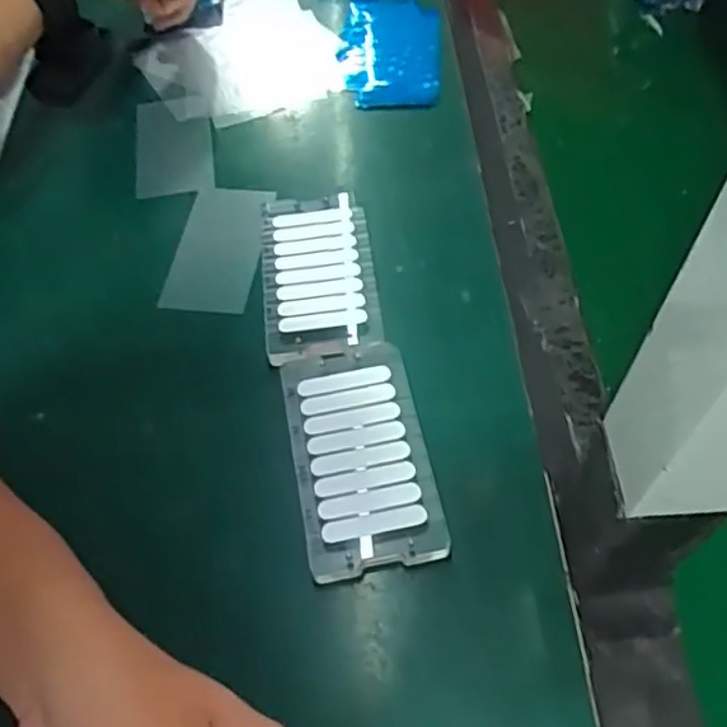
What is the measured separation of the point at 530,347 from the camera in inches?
16.32

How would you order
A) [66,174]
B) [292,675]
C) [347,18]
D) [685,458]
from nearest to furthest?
[685,458]
[292,675]
[66,174]
[347,18]

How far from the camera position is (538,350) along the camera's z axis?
41.4 centimetres

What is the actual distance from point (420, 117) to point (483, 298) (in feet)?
0.538

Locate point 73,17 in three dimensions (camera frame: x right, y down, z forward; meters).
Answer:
(-0.191, -0.228, 0.480)

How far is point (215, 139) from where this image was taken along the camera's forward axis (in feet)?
1.726

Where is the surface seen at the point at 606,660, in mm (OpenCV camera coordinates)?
(107, 131, 321)

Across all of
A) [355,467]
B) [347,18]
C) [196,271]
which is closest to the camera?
[355,467]

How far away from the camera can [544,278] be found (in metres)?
0.439

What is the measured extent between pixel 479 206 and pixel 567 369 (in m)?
0.132

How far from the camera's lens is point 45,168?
20.29 inches

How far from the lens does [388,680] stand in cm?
32.4

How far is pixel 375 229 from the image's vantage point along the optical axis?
1.548 feet

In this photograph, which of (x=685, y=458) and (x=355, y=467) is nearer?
(x=685, y=458)

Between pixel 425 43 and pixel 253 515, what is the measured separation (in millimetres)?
393

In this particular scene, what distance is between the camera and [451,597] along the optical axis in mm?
344

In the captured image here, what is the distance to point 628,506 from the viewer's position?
0.258 metres

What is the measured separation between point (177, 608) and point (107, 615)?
0.260 ft

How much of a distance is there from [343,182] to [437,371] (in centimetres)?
16.8

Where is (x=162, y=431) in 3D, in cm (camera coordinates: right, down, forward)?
(-11.0, 3.7, 39.9)

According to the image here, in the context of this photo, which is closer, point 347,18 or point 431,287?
point 431,287

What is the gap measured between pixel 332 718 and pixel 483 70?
44.3 cm

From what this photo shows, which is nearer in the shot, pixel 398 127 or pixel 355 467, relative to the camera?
pixel 355 467
